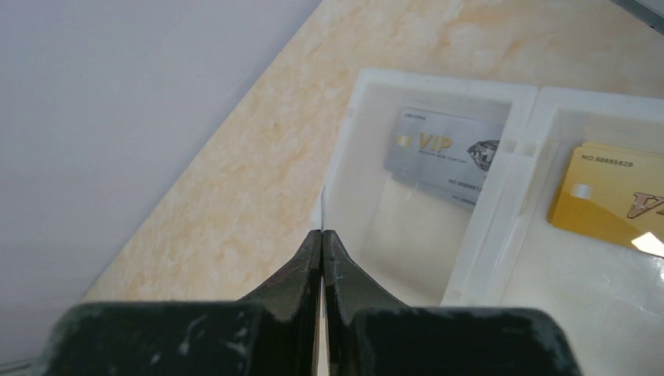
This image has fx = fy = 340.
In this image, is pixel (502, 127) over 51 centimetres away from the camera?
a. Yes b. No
b.
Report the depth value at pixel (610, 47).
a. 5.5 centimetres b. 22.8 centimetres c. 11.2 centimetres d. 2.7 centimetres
b.
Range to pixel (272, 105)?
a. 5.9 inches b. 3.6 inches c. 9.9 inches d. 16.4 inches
d.
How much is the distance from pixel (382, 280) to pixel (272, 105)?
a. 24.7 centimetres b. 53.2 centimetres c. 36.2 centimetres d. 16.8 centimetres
a.
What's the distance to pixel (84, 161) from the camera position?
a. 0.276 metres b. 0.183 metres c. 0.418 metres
c.
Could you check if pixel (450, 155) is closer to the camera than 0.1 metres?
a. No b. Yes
a.
